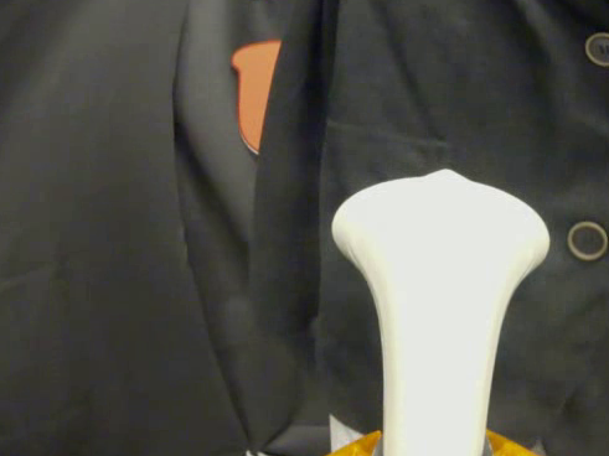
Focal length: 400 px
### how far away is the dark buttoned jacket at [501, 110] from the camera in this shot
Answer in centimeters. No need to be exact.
approximately 19 cm

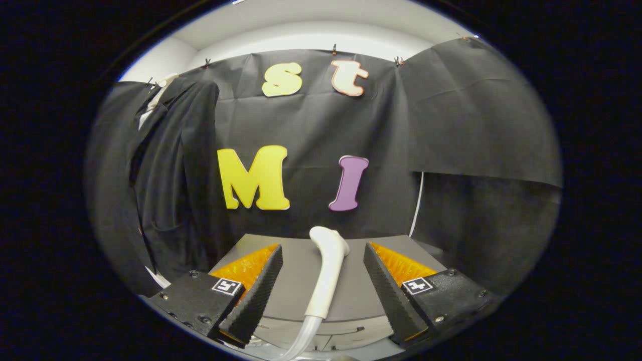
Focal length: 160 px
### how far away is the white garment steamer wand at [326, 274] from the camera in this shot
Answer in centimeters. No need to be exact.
approximately 23 cm

